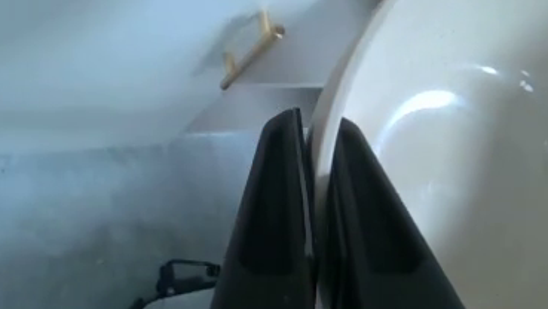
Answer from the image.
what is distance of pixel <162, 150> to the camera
98.9 cm

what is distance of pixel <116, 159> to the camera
95.1 cm

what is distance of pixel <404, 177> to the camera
15.6 cm

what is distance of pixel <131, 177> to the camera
95.6 cm

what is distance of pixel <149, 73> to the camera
48.6 cm

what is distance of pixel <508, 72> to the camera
15.8 cm

